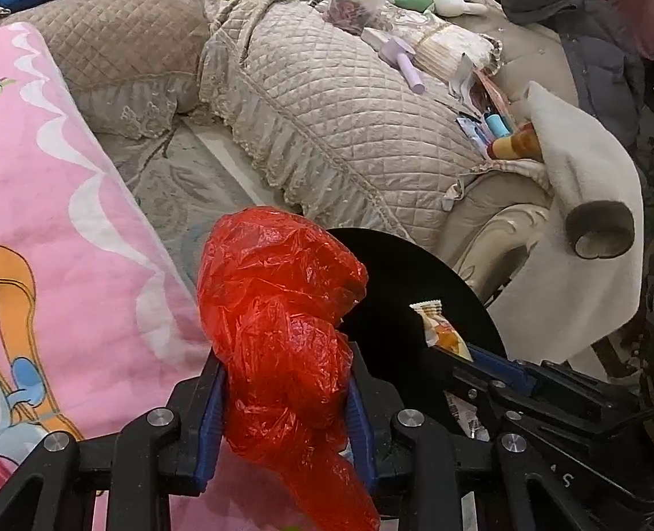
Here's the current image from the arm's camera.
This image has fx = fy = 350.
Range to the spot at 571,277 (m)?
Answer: It's roughly 0.428 m from the lens.
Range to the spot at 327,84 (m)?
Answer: It's roughly 0.684 m from the lens.
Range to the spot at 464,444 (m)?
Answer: It's roughly 0.075 m from the lens.
